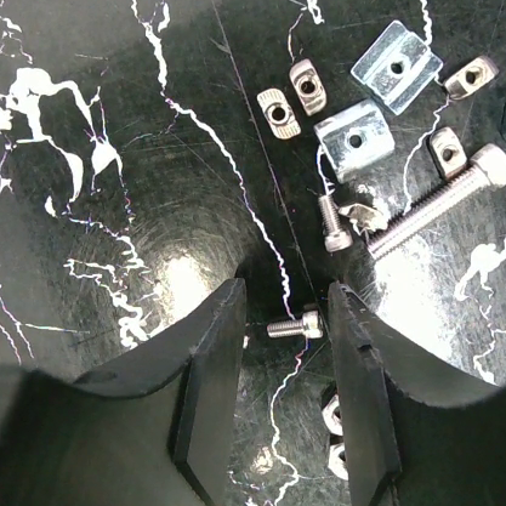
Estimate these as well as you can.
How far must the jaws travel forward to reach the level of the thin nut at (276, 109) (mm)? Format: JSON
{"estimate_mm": 40}
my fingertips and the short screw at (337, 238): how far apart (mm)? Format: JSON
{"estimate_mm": 25}
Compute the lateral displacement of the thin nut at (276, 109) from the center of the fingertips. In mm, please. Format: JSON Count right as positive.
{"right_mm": -4}
